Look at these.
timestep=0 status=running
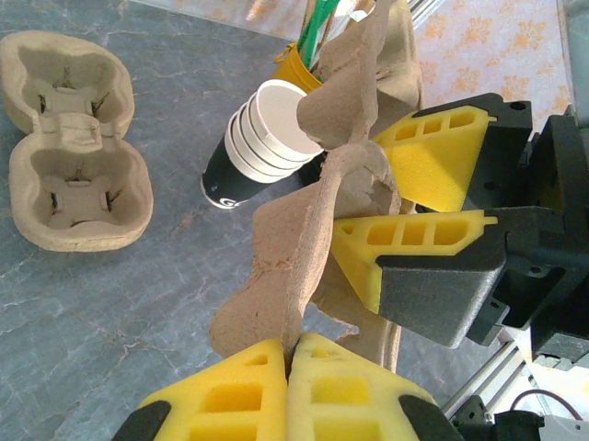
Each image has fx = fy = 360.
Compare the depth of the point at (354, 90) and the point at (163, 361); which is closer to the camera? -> The point at (354, 90), I think.
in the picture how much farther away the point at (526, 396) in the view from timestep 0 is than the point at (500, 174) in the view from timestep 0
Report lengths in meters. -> Around 0.530 meters deeper.
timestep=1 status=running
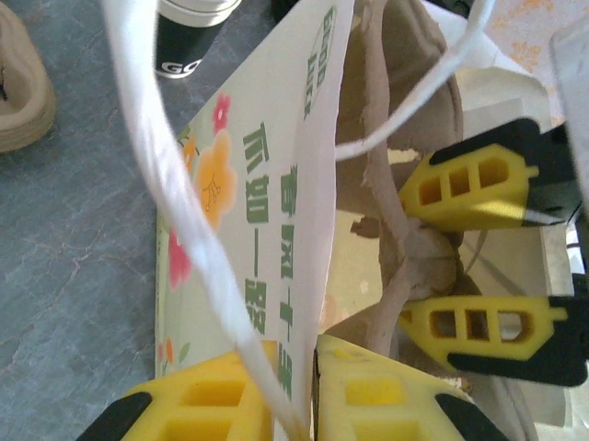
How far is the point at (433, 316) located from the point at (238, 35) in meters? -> About 0.380 meters apart.
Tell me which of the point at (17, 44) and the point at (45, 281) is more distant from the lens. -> That's the point at (45, 281).
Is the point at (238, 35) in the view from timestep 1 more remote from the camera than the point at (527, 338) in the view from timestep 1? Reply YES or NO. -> YES.
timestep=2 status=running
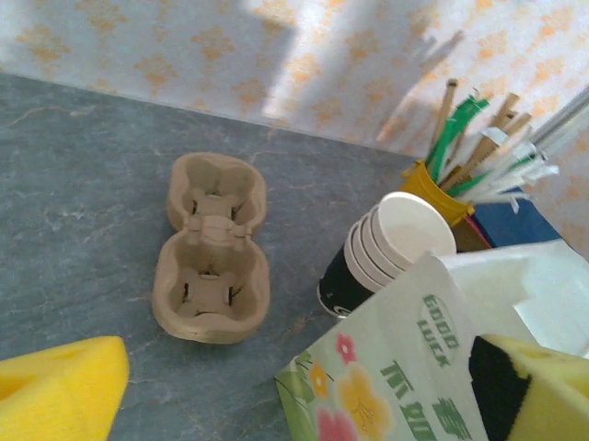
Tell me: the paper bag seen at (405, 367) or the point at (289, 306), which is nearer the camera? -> Pretty sure it's the paper bag seen at (405, 367).
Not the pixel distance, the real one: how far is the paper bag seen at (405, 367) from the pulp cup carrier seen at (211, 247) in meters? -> Estimated: 0.221 meters.
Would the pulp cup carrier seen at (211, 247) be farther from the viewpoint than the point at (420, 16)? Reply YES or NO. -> NO.
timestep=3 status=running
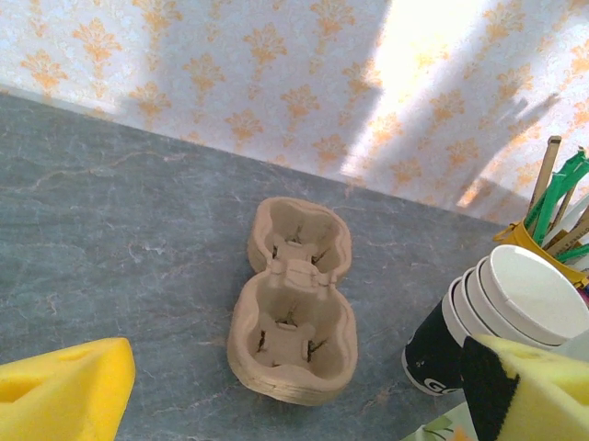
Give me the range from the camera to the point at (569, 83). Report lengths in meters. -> The camera is 0.524 meters from the point at (569, 83).
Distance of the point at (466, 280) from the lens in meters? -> Somewhere near 0.318 meters.
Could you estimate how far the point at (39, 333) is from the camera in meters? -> Somewhere near 0.299 meters.
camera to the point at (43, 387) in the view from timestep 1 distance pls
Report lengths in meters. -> That's 0.266 meters.
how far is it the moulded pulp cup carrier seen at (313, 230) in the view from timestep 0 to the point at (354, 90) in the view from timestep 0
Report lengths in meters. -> 0.074 meters
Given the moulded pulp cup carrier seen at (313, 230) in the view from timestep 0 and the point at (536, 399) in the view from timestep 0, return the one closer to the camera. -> That's the moulded pulp cup carrier seen at (313, 230) in the view from timestep 0.
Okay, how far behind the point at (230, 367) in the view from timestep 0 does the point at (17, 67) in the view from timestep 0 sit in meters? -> The gap is 0.239 meters.
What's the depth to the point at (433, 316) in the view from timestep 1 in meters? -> About 0.134 meters.
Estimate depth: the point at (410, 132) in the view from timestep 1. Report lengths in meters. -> 0.169 meters.
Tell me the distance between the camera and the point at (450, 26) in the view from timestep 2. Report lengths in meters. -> Roughly 0.548 meters.
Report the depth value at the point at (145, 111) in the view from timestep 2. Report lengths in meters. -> Maybe 0.525 meters.
